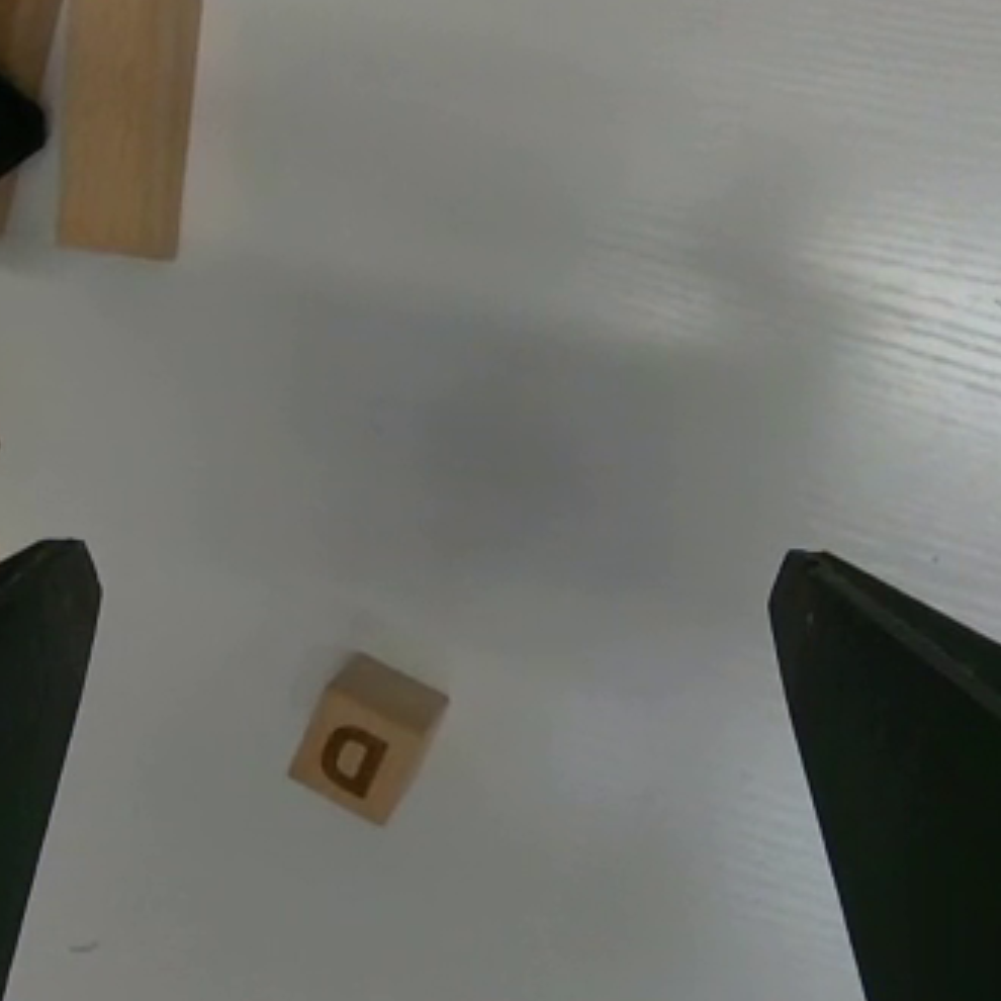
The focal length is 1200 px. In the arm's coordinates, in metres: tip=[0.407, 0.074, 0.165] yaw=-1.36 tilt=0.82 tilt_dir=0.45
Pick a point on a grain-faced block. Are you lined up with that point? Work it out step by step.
Grain-faced block: at (374, 723)
Spot straight below the gripper: (597, 441)
Gap right in the picture ~ -0.056 m
Gap up in the picture ~ -0.074 m
Picture right, in the arm's axes = (cos(yaw), sin(yaw)) = (cos(-1.36), sin(-1.36)) = (0.209, -0.978)
Picture up, in the arm's axes = (-sin(yaw), cos(yaw)) = (0.978, 0.209)
Move = gap right * picture right + gap up * picture up = -0.056 * (0.209, -0.978) + (-0.074) * (0.978, 0.209) = (-0.084, 0.039) m
Goal = tip + move = (0.407, 0.074) + (-0.084, 0.039) = (0.323, 0.113) m
Distance to move = sqrt((-0.084)**2 + 0.039**2) = 0.093 m
Lined up (within 0.02 m)? 0.093 >= 0.02, so no
